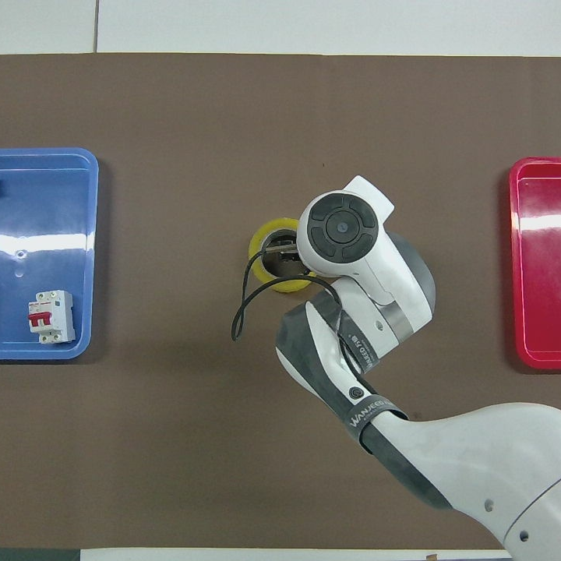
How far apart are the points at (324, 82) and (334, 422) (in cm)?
55.6
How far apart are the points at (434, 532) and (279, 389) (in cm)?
32.1
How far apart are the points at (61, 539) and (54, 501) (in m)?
0.058
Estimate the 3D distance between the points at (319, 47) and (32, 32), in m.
0.493
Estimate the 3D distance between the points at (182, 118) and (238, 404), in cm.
47.9
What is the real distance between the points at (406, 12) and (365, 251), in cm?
60.5
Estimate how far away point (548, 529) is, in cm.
36.3
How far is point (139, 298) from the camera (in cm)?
85.3
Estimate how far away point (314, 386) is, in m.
0.529
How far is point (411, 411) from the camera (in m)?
0.837
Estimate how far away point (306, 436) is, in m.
0.831
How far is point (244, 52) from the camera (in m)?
0.900
